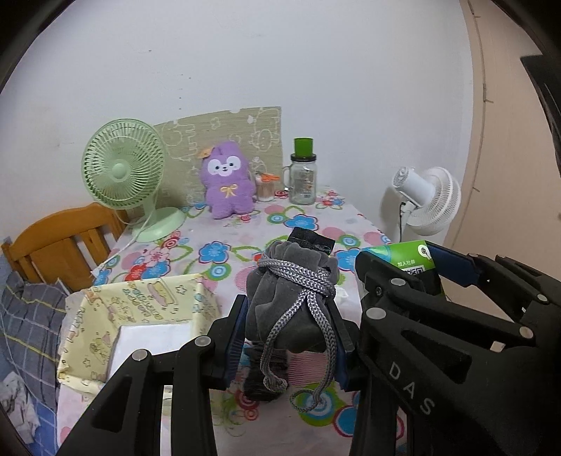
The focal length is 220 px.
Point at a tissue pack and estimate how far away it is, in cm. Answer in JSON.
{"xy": [403, 260], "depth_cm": 12.3}
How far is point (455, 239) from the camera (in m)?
1.02
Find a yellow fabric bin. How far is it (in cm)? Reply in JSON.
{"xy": [140, 309], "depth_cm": 25.4}
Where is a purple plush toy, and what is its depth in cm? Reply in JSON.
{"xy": [228, 179], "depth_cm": 54.1}
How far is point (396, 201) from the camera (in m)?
0.89
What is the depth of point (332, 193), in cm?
68.1
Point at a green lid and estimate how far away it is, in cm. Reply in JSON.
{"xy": [303, 147], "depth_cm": 52.9}
